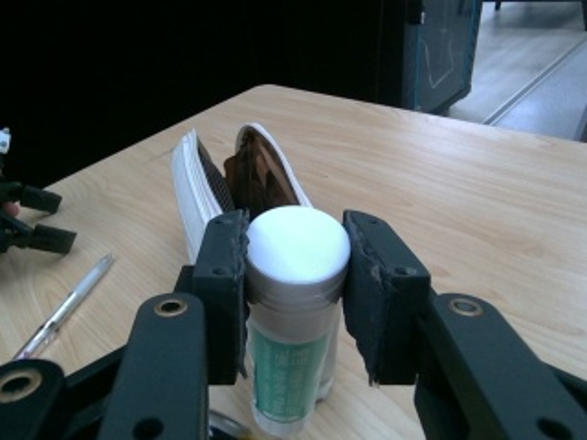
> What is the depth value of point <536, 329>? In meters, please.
0.26
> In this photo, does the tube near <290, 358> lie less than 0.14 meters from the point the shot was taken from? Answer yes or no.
Yes
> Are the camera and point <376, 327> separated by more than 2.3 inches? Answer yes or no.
Yes
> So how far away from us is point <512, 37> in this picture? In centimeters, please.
265
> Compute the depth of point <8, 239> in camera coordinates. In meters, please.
0.32
